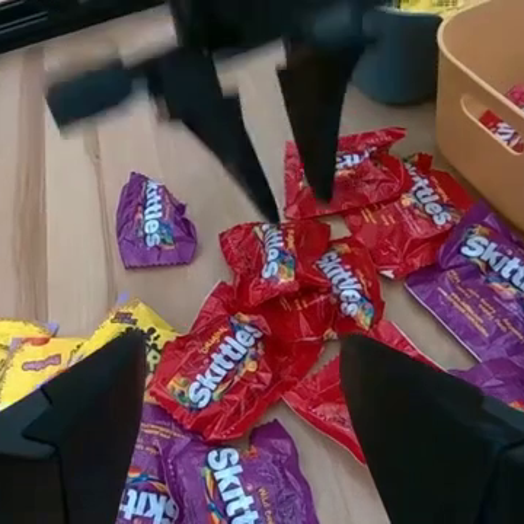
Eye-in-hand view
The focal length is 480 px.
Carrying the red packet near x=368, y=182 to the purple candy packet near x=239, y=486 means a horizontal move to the left in the frame.
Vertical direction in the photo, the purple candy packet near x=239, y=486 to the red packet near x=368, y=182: up.
